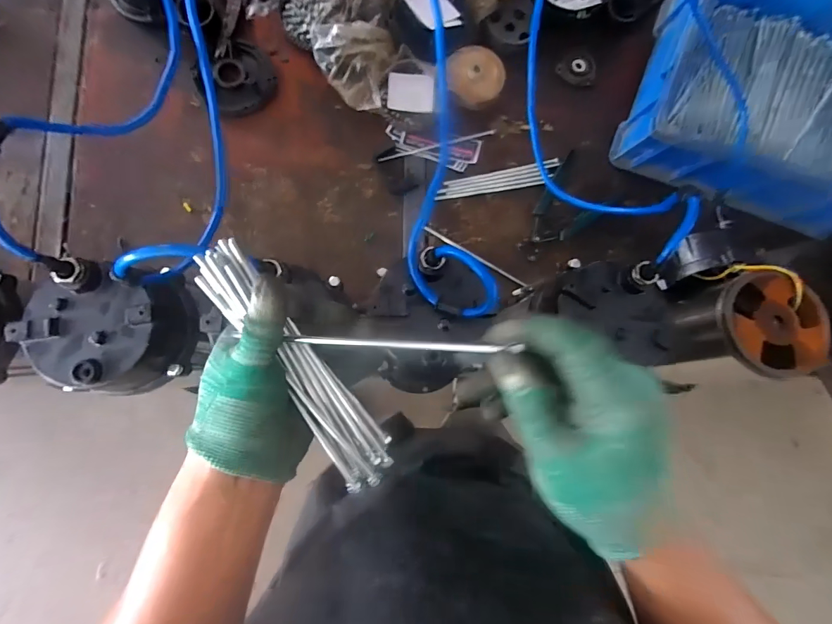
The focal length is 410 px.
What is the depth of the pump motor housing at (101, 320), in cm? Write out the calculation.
Endpoints: (4, 332), (200, 331)
Physical size ≈ 18.0 cm
Apparent size = √((200 - 4)² + (332 - 331)²) = 196 px
Distance = focal length × physical size / apparent size = 410 × 18.0 / 196 = 37.7 cm
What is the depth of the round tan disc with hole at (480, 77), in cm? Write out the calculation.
Endpoints: (476, 45), (476, 109)
Physical size ≈ 10.0 cm
Apparent size = 109 - 45 = 64 px
Distance = focal length × physical size / apparent size = 410 × 10.0 / 64 = 64.1 cm
